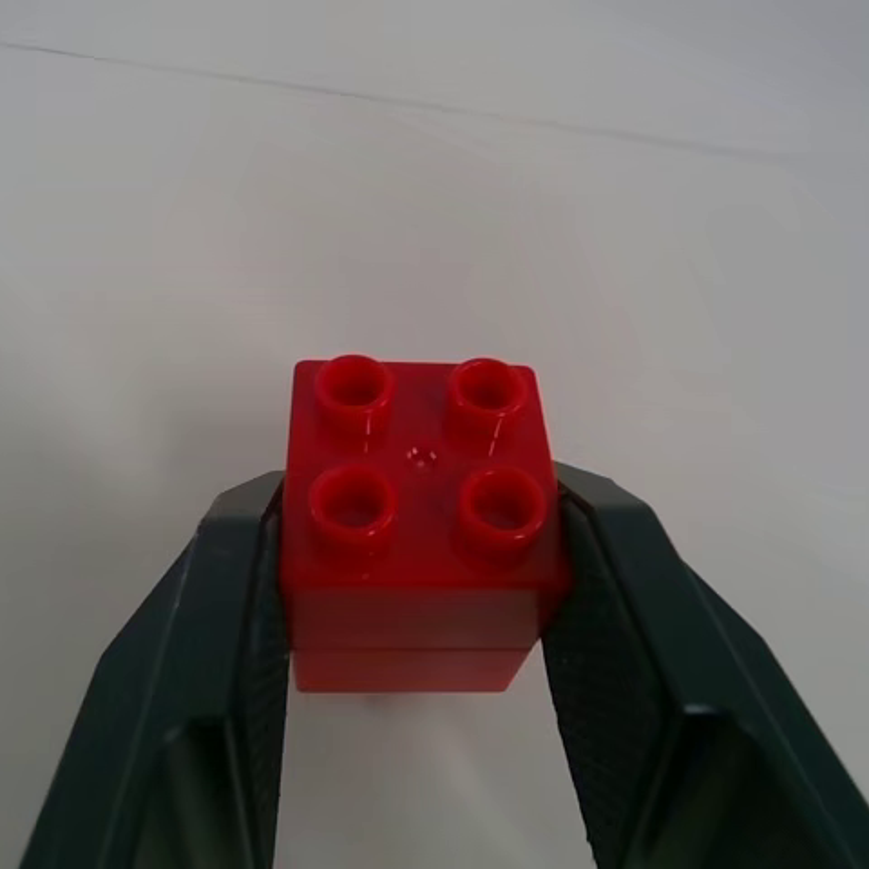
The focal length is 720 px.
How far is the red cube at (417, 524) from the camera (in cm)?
7.8
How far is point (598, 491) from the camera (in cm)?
7.8
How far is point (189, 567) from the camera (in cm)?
6.7
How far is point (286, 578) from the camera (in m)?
0.074
